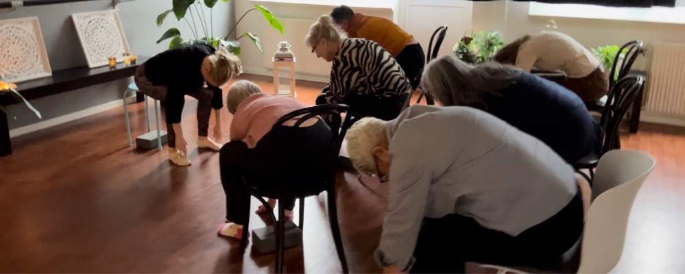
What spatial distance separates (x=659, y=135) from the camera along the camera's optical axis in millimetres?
4711

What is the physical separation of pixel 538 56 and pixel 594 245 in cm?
197

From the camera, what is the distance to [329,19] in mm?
3736

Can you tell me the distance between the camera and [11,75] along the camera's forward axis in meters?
4.30

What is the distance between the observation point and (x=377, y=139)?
205 cm

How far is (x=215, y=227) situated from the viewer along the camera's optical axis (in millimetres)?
3078

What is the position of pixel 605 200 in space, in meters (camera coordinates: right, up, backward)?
(0.72, -0.17, -1.74)

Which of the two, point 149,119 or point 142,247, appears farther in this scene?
point 149,119

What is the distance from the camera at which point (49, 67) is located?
457 cm

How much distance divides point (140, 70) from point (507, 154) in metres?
2.85

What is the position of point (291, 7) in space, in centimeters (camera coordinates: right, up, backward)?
(-53, 132, -648)

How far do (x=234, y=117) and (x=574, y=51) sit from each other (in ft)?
6.58

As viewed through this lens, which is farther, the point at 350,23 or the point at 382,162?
the point at 350,23

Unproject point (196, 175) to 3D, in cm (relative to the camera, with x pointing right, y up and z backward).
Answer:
(-87, -23, -378)

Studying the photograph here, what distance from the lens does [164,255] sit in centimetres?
280

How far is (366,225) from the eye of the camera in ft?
10.2

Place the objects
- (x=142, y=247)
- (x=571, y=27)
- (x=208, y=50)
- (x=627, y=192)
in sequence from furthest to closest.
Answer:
(x=571, y=27) > (x=208, y=50) > (x=142, y=247) > (x=627, y=192)

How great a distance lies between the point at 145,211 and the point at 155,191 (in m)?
0.27

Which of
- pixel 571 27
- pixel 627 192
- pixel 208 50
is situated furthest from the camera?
pixel 571 27

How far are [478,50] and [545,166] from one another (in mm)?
3040

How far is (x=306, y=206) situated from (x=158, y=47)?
3.01 metres

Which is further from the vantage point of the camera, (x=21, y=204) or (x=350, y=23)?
(x=350, y=23)

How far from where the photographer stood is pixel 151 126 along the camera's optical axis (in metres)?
4.75
